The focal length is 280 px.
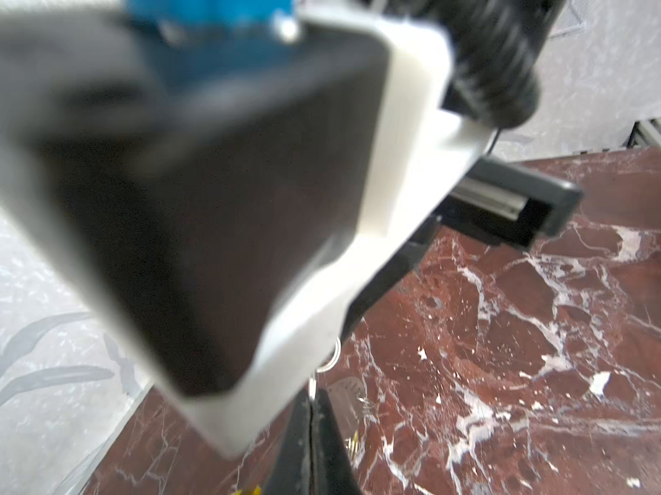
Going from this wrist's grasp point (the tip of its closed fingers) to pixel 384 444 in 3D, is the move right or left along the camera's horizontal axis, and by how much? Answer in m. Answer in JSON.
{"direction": "right", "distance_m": 0.062}

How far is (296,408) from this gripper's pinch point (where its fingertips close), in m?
0.012

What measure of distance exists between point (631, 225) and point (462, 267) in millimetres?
214

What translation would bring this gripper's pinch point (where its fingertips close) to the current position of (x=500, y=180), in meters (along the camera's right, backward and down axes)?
(0.052, 0.017, -0.067)

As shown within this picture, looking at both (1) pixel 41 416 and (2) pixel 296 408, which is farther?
(1) pixel 41 416

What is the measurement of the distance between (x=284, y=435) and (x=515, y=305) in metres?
0.375

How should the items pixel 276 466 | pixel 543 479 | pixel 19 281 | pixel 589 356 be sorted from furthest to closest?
pixel 19 281 → pixel 589 356 → pixel 543 479 → pixel 276 466

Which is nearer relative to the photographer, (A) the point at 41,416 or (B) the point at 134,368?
(A) the point at 41,416

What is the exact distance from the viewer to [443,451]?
0.277m

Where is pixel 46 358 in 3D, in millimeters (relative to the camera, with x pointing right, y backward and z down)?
(-379, -345, 138)

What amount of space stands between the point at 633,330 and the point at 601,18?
456 millimetres

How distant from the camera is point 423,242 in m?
0.088

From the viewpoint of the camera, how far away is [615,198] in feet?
1.414

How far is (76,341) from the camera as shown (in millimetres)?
375

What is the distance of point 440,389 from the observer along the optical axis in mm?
316

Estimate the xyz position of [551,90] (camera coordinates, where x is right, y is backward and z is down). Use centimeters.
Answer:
(40.5, -53.9, -27.2)

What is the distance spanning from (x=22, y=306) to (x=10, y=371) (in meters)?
0.073

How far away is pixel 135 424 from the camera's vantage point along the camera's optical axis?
1.283 feet

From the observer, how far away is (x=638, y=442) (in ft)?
0.815

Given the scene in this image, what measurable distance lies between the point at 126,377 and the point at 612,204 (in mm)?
779

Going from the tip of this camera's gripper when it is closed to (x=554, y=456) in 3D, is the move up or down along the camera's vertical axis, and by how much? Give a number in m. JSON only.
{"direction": "down", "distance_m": 0.119}

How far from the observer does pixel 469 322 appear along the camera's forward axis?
1.180 feet

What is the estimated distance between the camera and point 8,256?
0.316 m

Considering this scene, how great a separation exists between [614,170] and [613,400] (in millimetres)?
367

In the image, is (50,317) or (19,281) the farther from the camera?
(50,317)

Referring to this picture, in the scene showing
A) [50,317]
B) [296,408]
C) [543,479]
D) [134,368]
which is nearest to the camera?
[296,408]

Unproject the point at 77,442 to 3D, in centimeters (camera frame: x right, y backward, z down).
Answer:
(-36.2, -37.3, 26.0)
